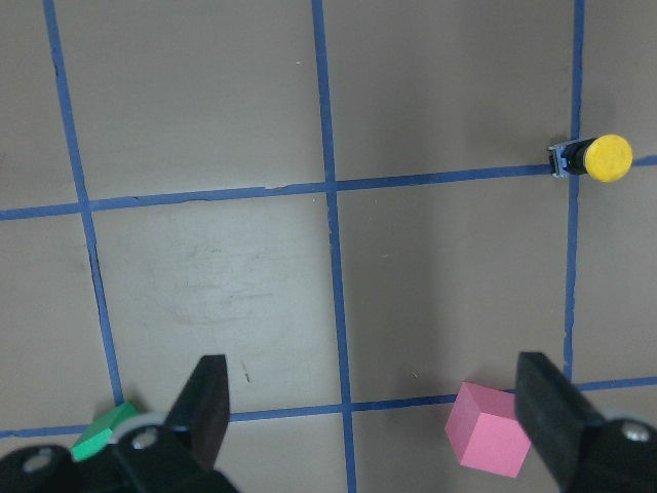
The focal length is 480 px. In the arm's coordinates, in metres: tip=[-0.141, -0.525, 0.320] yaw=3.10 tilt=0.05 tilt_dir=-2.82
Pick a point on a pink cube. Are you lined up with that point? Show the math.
Pink cube: at (489, 441)
Going straight down, the gripper lands at: (340, 222)
Error right in the picture ≈ 0.137 m
Error up in the picture ≈ -0.207 m
Picture right, in the arm's axes = (cos(yaw), sin(yaw)) = (cos(3.10), sin(3.10)) = (-0.999, 0.042)
Picture up, in the arm's axes = (-sin(yaw), cos(yaw)) = (-0.042, -0.999)
Move = error right × picture right + error up × picture up = 0.137 × (-0.999, 0.042) + (-0.207) × (-0.042, -0.999) = (-0.128, 0.213) m
Goal = tip + move = (-0.141, -0.525) + (-0.128, 0.213) = (-0.269, -0.312) m
Length of the move = √((-0.128)² + 0.213²) = 0.249 m
Lined up (within 0.02 m)? 0.249 ≥ 0.02, so no
